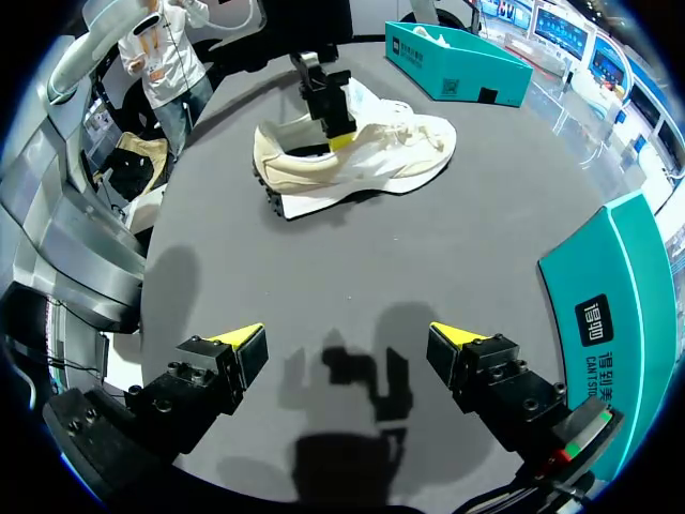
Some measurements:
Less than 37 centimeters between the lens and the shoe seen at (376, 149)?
Yes

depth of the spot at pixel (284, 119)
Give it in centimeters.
41.1 centimeters

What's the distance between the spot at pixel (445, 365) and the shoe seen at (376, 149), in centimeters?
22.9 centimeters

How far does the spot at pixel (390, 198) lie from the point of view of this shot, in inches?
11.6 inches

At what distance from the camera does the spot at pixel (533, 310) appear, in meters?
0.207 meters

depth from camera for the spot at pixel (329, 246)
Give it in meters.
0.272 meters

